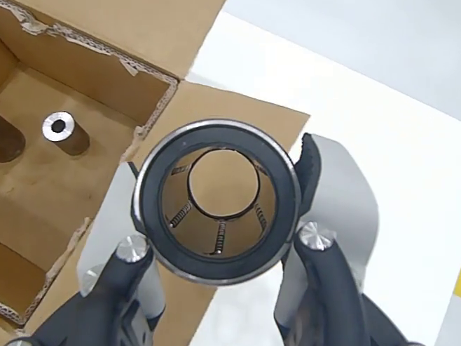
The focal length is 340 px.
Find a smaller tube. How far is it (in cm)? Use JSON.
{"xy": [61, 127], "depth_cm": 40.7}
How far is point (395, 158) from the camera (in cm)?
44.1
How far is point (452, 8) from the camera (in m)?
1.30
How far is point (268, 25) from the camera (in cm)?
126.0
